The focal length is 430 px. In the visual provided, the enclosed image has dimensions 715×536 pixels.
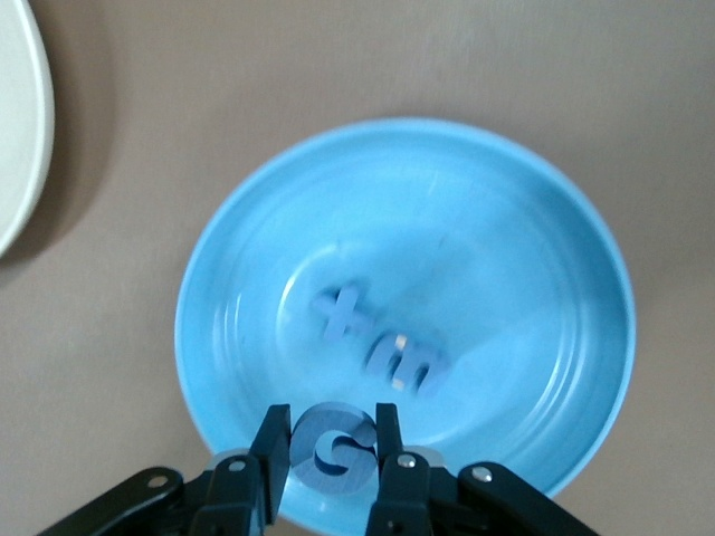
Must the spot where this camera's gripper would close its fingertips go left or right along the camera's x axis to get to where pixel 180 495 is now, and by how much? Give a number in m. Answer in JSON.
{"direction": "left", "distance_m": 0.035}

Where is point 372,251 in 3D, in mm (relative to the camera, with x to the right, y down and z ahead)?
(6, -8, 197)

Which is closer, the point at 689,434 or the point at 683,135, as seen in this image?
the point at 683,135

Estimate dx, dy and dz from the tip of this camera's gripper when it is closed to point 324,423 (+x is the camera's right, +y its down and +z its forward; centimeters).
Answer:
(-0.1, -0.8, -1.8)

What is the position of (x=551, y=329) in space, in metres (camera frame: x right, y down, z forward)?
(0.088, 0.028, 0.198)

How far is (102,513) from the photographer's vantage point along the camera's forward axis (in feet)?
0.316

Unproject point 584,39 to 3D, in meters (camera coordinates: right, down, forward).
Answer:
(0.094, -0.096, 0.179)

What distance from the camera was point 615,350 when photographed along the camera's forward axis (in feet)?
0.608

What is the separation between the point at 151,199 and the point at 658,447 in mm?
285

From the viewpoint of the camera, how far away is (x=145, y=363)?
0.224m

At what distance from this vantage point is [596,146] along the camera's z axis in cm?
18.9

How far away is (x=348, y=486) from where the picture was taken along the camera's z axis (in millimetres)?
146

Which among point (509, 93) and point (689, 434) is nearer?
point (509, 93)

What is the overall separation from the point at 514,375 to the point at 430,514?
12.6 centimetres

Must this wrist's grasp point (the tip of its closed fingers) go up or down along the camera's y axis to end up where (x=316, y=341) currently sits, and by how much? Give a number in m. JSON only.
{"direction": "up", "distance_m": 0.026}

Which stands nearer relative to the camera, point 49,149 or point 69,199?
point 49,149

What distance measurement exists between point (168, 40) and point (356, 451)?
18.5cm

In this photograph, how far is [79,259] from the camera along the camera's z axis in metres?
0.212

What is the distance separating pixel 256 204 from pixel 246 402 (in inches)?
3.78

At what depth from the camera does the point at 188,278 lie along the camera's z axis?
183 millimetres

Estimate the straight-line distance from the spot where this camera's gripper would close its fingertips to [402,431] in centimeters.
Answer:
6.6

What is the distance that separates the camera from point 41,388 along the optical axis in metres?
0.229

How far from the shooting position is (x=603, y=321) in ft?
0.610

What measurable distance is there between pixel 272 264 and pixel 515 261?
0.361 feet
